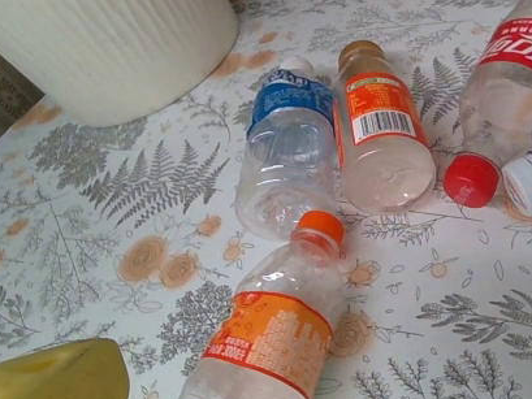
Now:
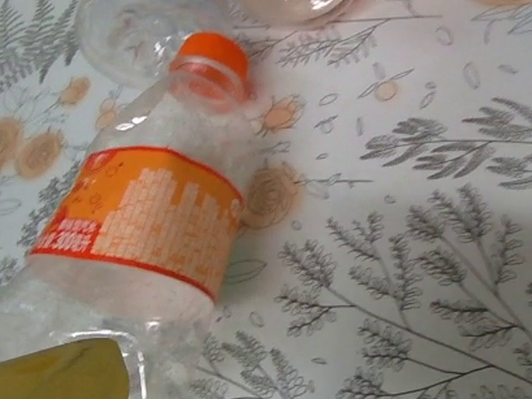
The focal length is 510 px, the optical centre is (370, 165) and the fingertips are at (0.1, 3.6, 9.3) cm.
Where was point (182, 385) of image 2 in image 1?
out of view
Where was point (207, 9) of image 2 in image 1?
[320, 191]
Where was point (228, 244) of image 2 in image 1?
[321, 367]
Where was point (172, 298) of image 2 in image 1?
out of view
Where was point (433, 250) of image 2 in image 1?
[460, 393]
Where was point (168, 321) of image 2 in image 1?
out of view
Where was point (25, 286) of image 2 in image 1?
[201, 377]
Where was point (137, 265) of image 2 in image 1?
[272, 375]
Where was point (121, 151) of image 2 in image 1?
[265, 294]
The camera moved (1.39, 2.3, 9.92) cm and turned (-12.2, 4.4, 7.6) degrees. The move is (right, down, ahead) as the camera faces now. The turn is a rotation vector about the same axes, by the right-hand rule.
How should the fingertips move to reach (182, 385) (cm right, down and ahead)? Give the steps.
Same point in image 1: out of view, so can't triangulate
Depth ≈ 16.0 cm
Right of the camera = (x − centre x) × depth ÷ focal length = (182 − 370) × 16.0 ÷ 510 = -5.9 cm
Down from the camera = (y − centre y) × depth ÷ focal length = (385 − 165) × 16.0 ÷ 510 = 6.9 cm
Offset = (right, down, depth) − fingertips = (-5.9, 6.9, 16.0) − (0.1, 3.6, 9.3) = (-6.0, 3.3, 6.7) cm
Between the fingers? no
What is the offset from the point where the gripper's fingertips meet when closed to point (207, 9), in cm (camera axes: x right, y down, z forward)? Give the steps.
Same point in image 1: (320, 191)
Lens distortion: small
Without the rotation = (320, 191) rotated by (12.2, -4.4, -7.6) degrees = (276, 91)
Shift in y = 91 − 9 = 82 px
Pixels from centre = 91 − 165 = -74 px
Depth = (focal length × move down − pixels from centre × move ahead) ÷ shift = (510 × 2.3 − (-74) × 9.92) ÷ 82 = (1173 − (-734.08)) ÷ 82 = 1907.08 ÷ 82 = 23.3 cm
Right of the camera = (x − centre x) × depth ÷ focal length = (207 − 370) × 23.3 ÷ 510 = -7.4 cm
Down from the camera = (y − centre y) × depth ÷ focal length = (9 − 165) × 23.3 ÷ 510 = -7.1 cm
Offset = (right, down, depth) − fingertips = (-7.4, -7.1, 23.3) − (0.1, 3.6, 9.3) = (-7.5, -10.7, 14.0) cm
Between the fingers? no
